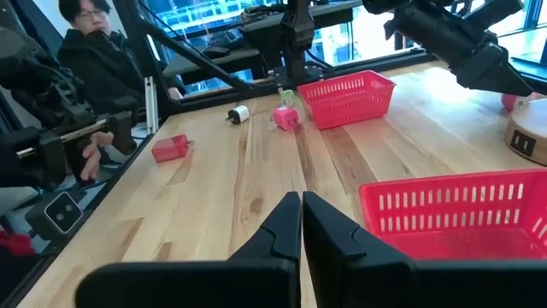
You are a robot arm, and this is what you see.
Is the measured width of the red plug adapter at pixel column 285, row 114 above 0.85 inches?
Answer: Yes.
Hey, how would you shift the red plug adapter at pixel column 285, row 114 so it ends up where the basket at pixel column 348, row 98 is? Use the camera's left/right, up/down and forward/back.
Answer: Right: 4.1 inches / up: 0.8 inches / back: 1.7 inches.
